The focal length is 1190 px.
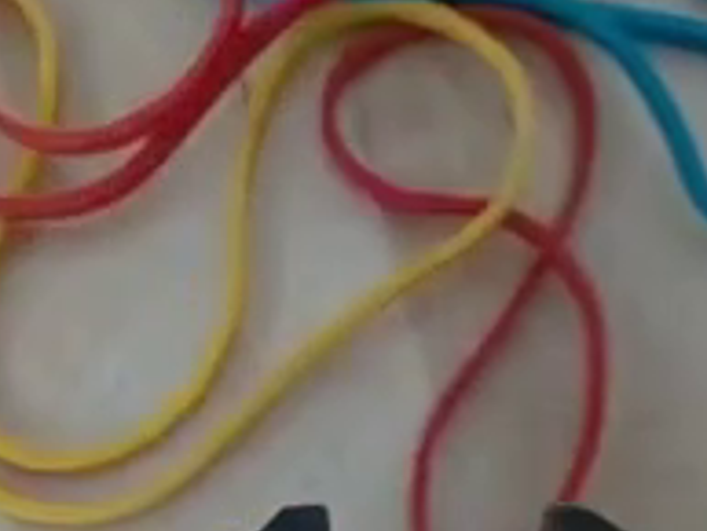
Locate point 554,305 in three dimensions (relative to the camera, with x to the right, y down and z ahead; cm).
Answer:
(2.2, 0.5, 13.3)

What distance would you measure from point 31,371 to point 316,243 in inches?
1.35

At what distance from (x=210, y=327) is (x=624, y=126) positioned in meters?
0.05

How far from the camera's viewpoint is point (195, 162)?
136 millimetres

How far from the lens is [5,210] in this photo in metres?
0.13

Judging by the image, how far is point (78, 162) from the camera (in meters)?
0.14

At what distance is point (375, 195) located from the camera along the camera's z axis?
0.14 metres

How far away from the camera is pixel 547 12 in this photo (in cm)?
14.3

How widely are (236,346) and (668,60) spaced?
2.46 inches

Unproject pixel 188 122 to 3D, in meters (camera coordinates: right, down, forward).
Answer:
(-0.018, -0.016, 0.133)

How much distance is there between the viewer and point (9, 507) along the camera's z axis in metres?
0.12

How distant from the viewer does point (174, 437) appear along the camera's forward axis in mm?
125

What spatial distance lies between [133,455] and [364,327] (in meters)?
0.03

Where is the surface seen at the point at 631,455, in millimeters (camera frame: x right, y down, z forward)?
(30, 21, 128)

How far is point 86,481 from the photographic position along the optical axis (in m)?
0.12

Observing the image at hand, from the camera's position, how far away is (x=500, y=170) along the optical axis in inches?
5.45

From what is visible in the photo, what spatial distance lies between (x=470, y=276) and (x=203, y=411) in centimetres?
3.3

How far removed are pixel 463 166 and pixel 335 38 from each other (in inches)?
0.85
